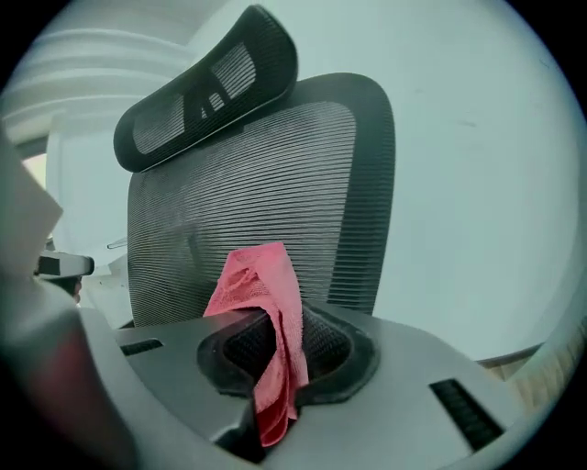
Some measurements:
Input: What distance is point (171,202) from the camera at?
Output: approximately 187 mm
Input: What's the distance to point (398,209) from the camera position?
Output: approximately 109 mm
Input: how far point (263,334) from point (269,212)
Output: approximately 112 mm
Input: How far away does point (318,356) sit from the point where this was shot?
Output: approximately 71 mm
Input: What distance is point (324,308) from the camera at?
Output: approximately 82 mm
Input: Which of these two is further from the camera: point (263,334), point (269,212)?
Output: point (269,212)
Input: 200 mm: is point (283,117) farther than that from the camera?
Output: no
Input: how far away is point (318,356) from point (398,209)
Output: approximately 135 mm
